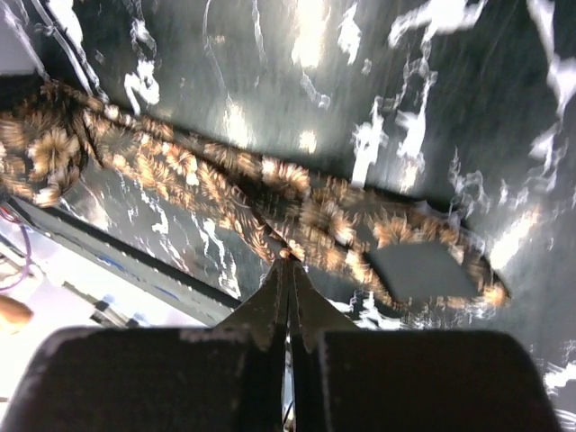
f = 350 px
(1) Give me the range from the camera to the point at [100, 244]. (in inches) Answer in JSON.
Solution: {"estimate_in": 17.9}
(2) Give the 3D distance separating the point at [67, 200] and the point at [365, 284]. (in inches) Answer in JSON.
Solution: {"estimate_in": 13.6}
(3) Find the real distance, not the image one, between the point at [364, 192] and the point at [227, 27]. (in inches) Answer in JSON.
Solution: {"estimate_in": 3.1}
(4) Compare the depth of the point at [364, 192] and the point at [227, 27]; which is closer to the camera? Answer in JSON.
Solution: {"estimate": "point at [227, 27]"}
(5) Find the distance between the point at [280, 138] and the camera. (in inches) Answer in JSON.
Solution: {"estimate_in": 5.8}
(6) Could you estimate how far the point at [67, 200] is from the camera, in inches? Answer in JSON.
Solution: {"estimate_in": 14.9}
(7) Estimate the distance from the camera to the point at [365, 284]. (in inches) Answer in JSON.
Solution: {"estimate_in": 7.5}
